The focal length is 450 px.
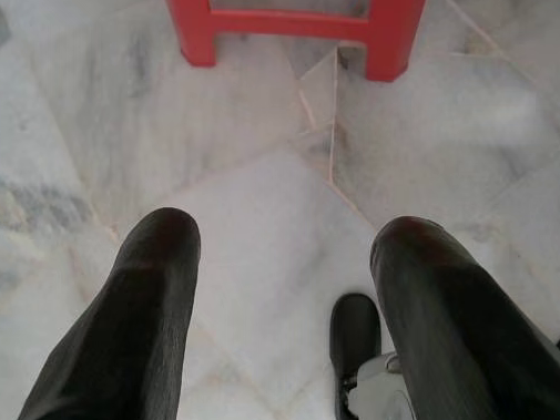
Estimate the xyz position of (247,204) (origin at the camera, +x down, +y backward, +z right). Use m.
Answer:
(-0.008, -0.683, -0.050)

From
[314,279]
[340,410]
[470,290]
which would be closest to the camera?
[470,290]

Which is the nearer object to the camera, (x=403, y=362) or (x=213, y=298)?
(x=403, y=362)

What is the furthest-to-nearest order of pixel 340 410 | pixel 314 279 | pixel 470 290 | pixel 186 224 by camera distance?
pixel 314 279, pixel 340 410, pixel 186 224, pixel 470 290

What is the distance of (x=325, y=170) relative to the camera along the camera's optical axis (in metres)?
0.68

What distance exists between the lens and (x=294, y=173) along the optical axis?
68.4 cm

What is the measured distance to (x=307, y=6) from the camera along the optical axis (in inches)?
27.92

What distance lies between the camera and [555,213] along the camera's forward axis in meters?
0.66

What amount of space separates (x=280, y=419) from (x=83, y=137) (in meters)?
0.53

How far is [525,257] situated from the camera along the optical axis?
2.152ft

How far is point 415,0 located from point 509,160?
288 millimetres

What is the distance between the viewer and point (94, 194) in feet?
2.30

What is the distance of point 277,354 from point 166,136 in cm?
37.4

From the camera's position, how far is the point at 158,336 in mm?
63

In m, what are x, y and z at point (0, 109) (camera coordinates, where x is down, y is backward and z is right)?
(-0.170, -0.729, -0.469)

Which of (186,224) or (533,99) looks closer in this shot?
(186,224)

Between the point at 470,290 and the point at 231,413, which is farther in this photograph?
the point at 231,413

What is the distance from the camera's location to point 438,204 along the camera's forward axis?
0.67 metres

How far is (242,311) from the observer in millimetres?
667

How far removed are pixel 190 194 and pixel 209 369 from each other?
26.7 cm

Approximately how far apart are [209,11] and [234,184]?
24.4 centimetres

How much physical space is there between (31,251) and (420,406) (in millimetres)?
751

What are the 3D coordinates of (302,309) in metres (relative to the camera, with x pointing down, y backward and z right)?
(0.147, -0.662, 0.032)
